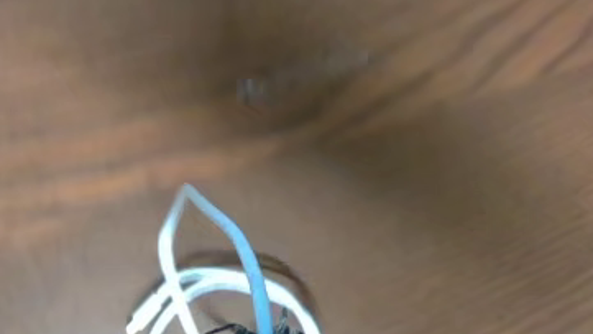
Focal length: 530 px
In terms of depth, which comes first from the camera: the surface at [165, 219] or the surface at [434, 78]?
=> The surface at [165, 219].
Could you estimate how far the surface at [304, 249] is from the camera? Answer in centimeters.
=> Roughly 29.7 centimetres.
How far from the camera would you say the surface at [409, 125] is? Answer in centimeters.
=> Roughly 32.2 centimetres.
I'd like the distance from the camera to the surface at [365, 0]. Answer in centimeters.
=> Roughly 33.1 centimetres.
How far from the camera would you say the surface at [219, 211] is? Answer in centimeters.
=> Roughly 29.0 centimetres.
